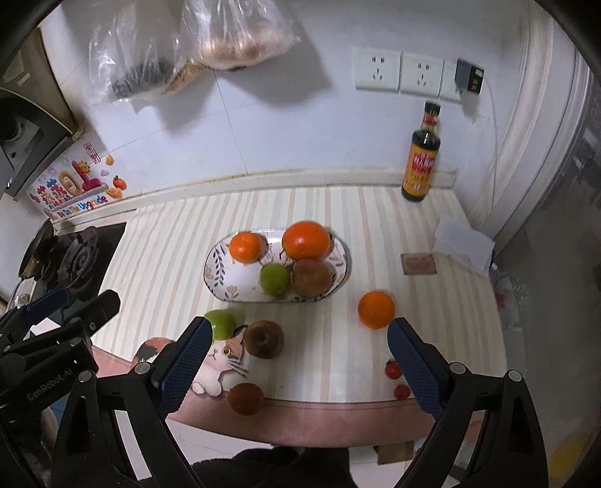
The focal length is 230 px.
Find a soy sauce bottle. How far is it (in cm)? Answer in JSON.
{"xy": [424, 139], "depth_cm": 37.2}
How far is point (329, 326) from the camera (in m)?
0.38
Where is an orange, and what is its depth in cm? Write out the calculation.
Location: (376, 305)
Edge pixels: (376, 290), (376, 329)
Size in pixels = 329 - 290 = 39 px
Real size ~ 6.1 cm
Distance from the camera = focal length * real size / size in pixels = 230 * 6.1 / 39 = 36.0 cm
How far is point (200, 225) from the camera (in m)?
0.55
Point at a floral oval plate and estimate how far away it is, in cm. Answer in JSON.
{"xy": [230, 280], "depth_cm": 44.1}
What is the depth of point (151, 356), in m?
0.38
